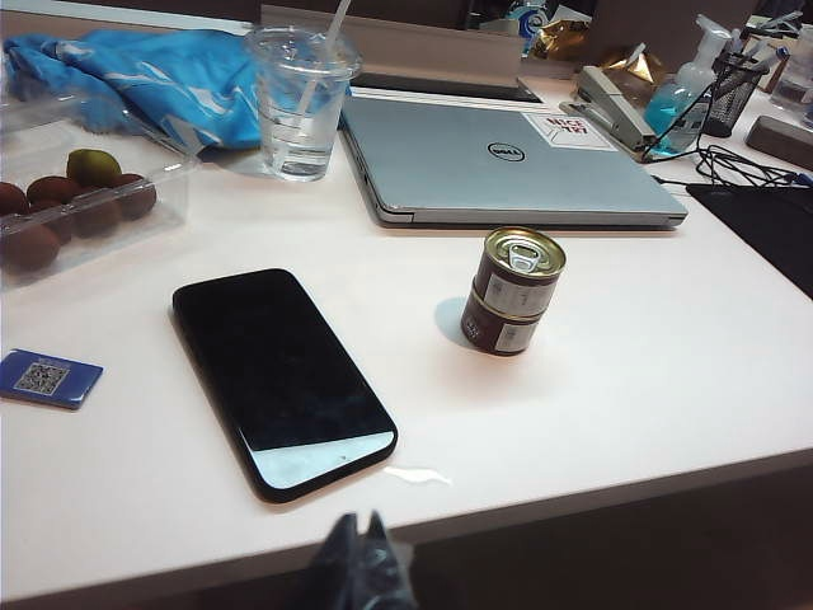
Prompt: In top-left-origin pixel coordinates, would checking whether the y of the grey stapler is below the y of the phone numerically return true?
Response: yes

Prompt: Subtracting the camera distance of the silver Dell laptop from that of the phone, is the result positive or negative?
Response: negative

Prompt: With y measured upward from the image's bottom edge, which of the grey stapler or the phone comes first when sorting by y ascending?
Response: the phone

Prompt: If the robot clears objects from left to right in the image, which does it pick first, the grey stapler or the phone?
Response: the phone

Prompt: Compared with the phone, does the silver Dell laptop need the focus ring turned more toward infinity?
Response: yes

Prompt: Does moving the phone a short way to the right in the image take it farther from the silver Dell laptop?
Response: no

